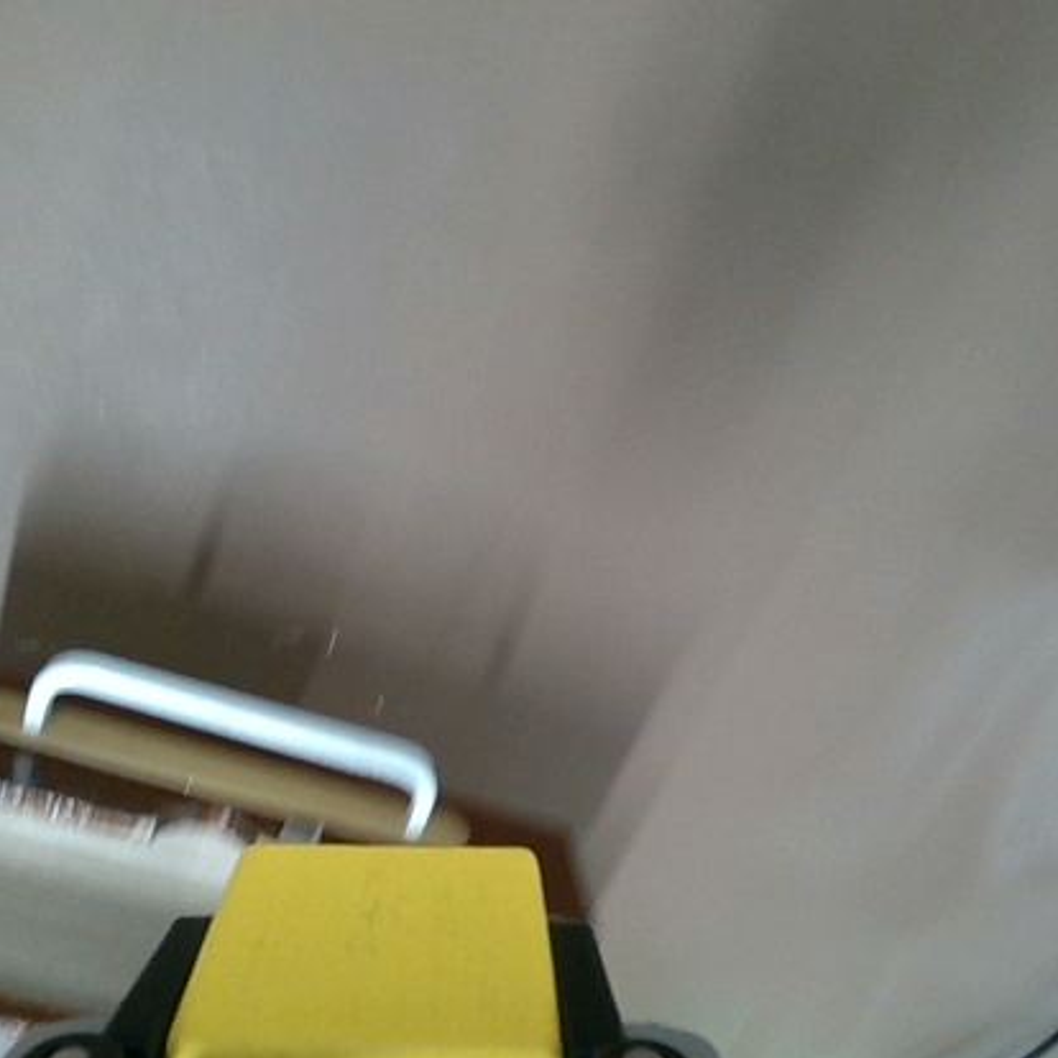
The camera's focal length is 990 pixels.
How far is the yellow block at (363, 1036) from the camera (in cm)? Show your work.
Real size ~ 4.5 cm
Endpoints: (172, 1036), (558, 1036)
Size in the image = 558 - 172 = 386 px
Depth = focal length * real size / size in the image = 990 * 4.5 / 386 = 11.5 cm
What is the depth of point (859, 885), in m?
0.638
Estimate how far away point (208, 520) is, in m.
0.519
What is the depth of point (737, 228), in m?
0.464
